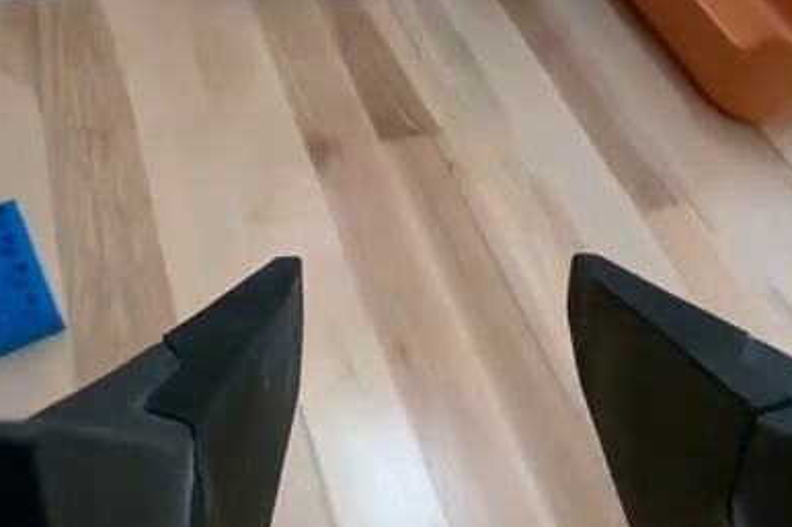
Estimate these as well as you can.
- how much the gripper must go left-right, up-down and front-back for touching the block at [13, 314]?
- Left: 16.0 cm, then down: 9.5 cm, then forward: 14.2 cm
